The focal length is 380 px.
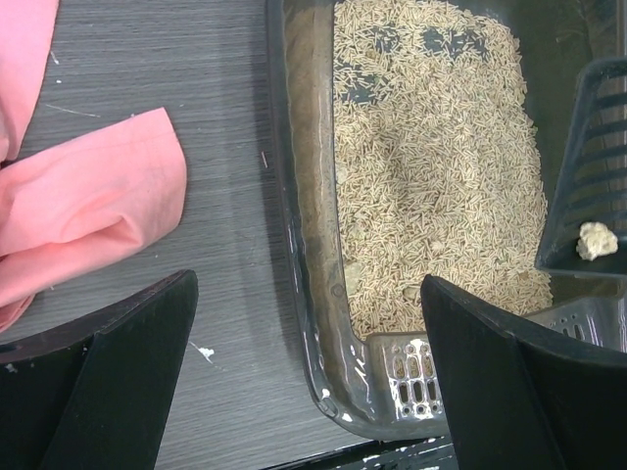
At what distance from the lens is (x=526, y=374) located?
77mm

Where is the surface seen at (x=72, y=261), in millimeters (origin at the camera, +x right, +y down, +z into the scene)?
(-161, 17, 253)

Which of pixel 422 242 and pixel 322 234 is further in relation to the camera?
pixel 422 242

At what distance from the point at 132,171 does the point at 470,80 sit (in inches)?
11.35

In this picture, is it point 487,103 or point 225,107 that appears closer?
point 225,107

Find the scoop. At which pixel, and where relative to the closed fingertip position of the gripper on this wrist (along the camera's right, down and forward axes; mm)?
(588, 176), offset (117, -42, 9)

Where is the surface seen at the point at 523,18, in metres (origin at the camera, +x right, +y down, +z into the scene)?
(0.186, -0.194, 0.337)

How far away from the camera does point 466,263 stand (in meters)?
0.322

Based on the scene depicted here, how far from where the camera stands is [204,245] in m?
0.294

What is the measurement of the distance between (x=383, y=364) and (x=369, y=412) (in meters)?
0.030

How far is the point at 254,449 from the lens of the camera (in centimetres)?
29.9

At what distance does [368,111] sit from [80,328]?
0.278m

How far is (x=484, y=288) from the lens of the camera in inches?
12.86

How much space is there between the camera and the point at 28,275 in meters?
0.249

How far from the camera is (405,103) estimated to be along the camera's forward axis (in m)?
0.321

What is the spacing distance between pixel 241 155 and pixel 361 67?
124mm

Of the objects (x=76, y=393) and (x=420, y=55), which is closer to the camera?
(x=76, y=393)

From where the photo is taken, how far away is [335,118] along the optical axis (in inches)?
12.15
